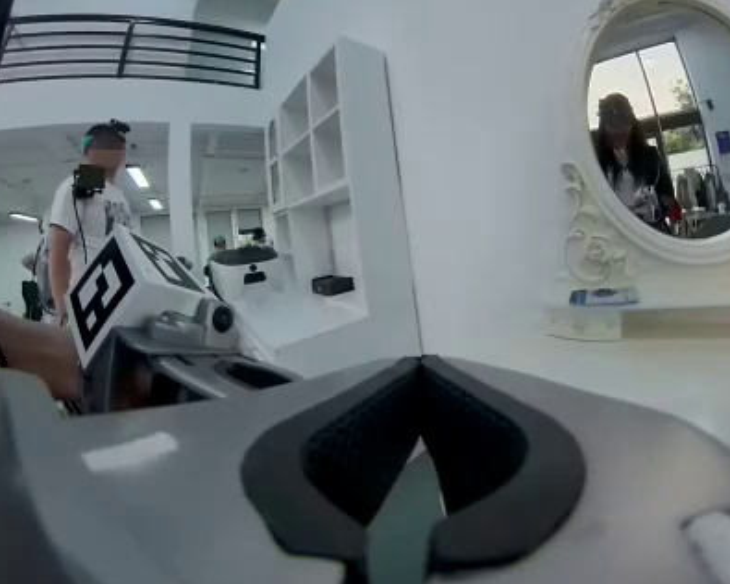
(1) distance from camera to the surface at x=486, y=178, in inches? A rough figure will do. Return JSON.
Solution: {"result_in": 29}
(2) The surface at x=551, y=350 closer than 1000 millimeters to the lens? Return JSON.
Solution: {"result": true}
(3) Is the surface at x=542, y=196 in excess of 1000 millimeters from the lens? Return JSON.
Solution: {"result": false}
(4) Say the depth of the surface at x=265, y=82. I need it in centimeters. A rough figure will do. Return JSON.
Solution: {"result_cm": 255}
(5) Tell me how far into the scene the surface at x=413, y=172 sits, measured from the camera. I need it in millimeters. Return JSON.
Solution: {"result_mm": 1016}
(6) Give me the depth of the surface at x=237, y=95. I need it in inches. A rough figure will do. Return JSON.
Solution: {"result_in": 98}
